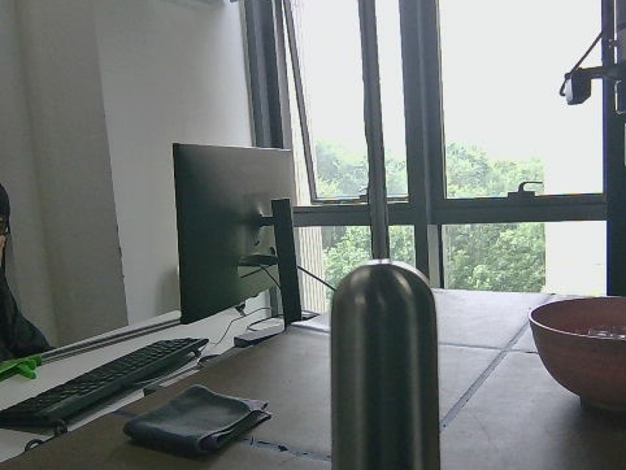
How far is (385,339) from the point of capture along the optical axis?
4.32 inches

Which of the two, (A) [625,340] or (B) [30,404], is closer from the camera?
(A) [625,340]

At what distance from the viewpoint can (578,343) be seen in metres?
0.62

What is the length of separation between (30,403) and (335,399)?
41.59 inches

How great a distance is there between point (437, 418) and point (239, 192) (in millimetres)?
1123

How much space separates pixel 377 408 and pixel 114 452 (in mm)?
619

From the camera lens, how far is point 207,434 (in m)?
0.63

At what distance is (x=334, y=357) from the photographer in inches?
4.58

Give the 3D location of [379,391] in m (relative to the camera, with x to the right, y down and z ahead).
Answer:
(0.012, 0.028, 0.108)

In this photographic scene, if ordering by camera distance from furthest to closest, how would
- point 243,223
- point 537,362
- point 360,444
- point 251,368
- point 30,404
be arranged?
point 243,223
point 30,404
point 251,368
point 537,362
point 360,444

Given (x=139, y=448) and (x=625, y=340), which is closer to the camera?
(x=625, y=340)

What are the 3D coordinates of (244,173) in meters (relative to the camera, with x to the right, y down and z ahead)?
(-0.137, -0.124, 1.233)

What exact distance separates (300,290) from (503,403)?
628mm

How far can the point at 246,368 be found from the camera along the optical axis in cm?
90.5

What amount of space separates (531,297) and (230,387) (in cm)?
68.4

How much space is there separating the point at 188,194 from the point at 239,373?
1.144 ft

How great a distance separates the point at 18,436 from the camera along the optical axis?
0.94 m

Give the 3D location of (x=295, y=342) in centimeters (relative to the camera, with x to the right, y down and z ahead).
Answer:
(-2.9, 18.1, 101.7)

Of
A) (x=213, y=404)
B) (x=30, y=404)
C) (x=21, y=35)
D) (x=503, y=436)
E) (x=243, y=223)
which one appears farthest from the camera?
(x=21, y=35)

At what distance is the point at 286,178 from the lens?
55.07 inches

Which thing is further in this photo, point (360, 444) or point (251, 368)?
point (251, 368)

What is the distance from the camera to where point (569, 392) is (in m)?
0.71

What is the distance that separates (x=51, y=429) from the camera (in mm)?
965
